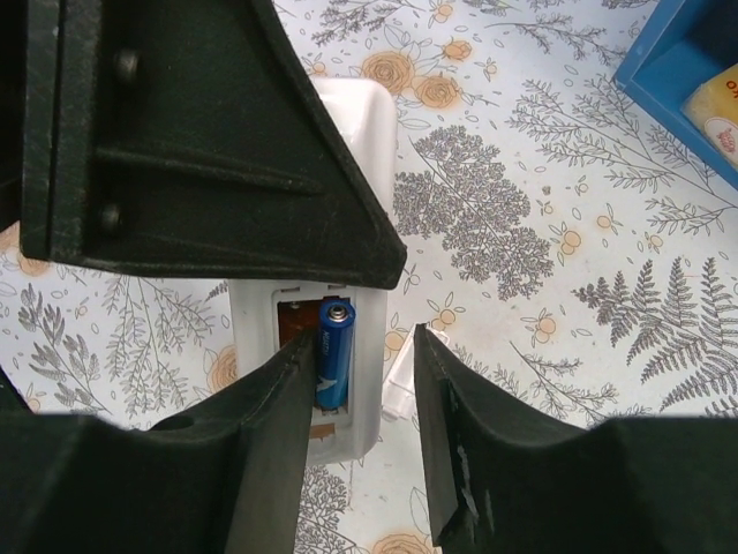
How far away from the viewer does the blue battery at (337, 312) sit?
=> 132 mm
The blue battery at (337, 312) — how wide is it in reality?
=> 10 mm
